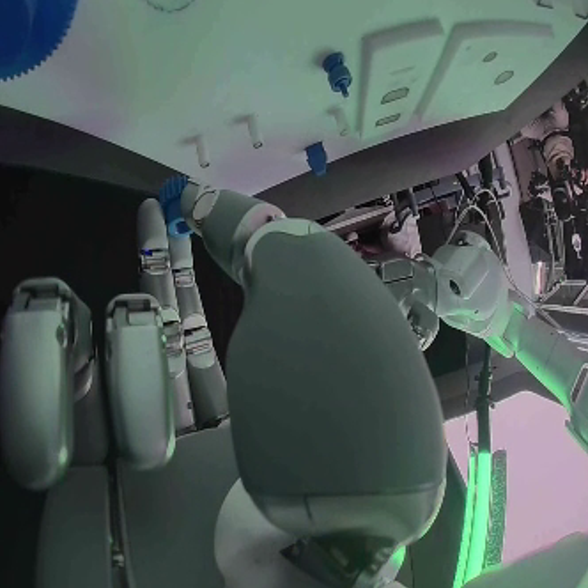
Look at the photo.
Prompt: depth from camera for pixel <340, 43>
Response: Depth: 111 mm.

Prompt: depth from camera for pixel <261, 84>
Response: Depth: 126 mm.

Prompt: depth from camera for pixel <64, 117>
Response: Depth: 71 mm.

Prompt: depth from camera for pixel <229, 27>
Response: Depth: 80 mm.

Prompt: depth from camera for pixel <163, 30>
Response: Depth: 67 mm.

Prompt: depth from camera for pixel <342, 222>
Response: Depth: 1655 mm.

